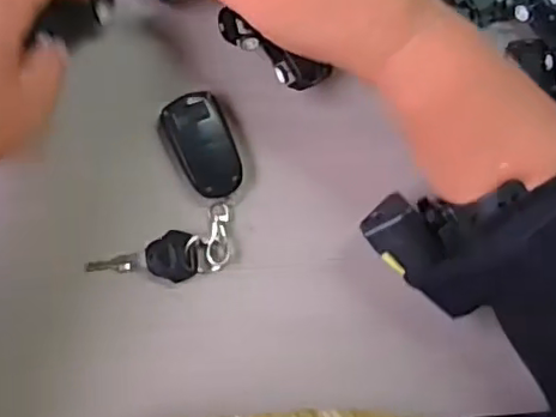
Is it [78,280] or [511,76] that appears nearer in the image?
[511,76]

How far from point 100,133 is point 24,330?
0.112m

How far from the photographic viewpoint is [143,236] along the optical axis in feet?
1.252

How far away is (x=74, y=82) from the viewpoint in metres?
0.370

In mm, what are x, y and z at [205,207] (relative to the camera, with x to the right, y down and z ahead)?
(-40, 0, 388)

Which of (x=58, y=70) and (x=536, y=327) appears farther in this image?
(x=536, y=327)

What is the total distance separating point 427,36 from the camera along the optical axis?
313 millimetres

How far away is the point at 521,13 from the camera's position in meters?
0.400

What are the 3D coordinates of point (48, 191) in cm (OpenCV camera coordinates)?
(-12.2, -0.9, 36.8)

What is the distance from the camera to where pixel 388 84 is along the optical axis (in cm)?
32.4

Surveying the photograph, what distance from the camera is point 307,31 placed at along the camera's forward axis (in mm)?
323

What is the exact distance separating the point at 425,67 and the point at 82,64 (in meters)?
0.182

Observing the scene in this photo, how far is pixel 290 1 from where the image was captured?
31.9 centimetres

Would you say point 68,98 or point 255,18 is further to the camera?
point 68,98

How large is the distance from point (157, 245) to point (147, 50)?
107mm

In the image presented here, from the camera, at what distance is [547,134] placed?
0.326m

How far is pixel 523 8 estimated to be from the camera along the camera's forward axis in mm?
399

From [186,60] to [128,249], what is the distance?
0.359 feet

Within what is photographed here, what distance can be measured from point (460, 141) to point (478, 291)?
0.094 meters

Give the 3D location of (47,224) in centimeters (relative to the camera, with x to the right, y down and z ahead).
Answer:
(-12.3, 0.9, 36.8)

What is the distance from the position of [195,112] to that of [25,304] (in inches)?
5.37
